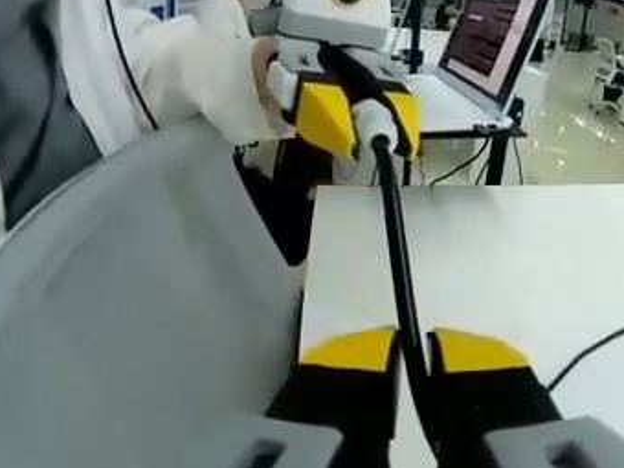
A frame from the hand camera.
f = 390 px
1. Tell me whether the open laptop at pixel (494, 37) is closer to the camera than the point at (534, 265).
no
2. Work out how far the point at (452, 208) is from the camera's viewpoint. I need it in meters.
0.616 meters
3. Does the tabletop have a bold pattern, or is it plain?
The tabletop is plain, with no bold pattern.
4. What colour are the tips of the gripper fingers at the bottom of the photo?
They are yellow.
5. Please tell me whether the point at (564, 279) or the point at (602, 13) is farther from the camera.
the point at (602, 13)
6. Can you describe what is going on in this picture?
A gripper at the bottom of the view holds one part of a long, thin object, while a hand-held device with similar fingers is at the other end of it. A person in light sleeves is on the left beside a pale tabletop. Behind them are an open laptop and a bright room with chairs.
